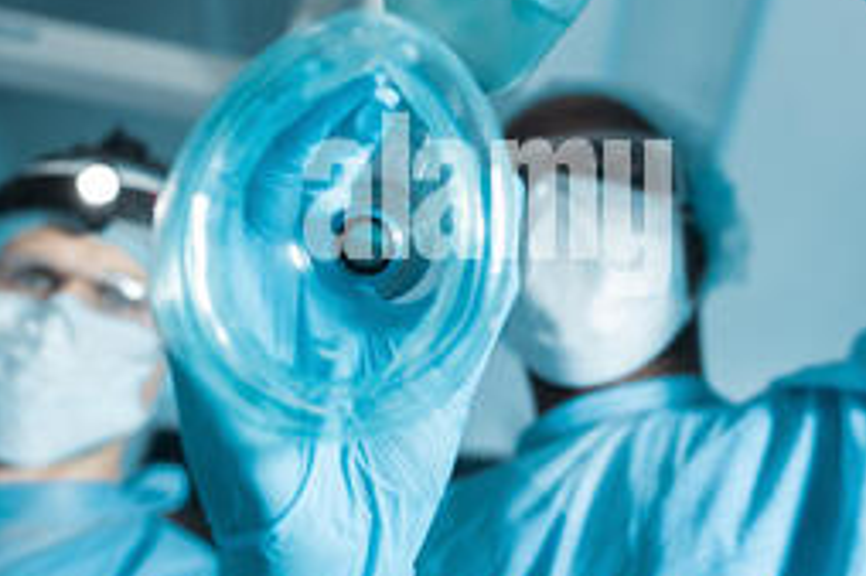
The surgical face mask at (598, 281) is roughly 13.8 centimetres across.
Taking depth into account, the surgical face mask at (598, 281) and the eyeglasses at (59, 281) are 41.5 centimetres apart.
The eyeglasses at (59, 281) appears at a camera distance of 100.1 centimetres.
